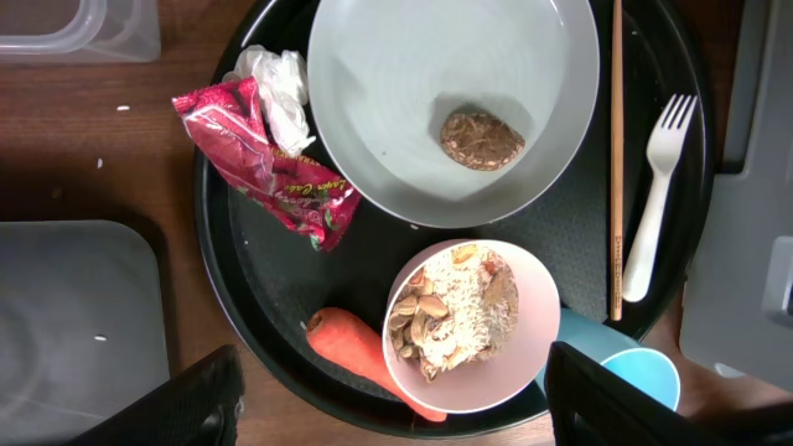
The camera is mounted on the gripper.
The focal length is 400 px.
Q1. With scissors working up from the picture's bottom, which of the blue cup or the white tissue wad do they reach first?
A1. the blue cup

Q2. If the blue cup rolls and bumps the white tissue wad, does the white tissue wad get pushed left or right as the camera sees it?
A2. left

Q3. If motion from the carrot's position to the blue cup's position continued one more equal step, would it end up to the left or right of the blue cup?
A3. right

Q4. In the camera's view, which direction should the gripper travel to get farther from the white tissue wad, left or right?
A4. right

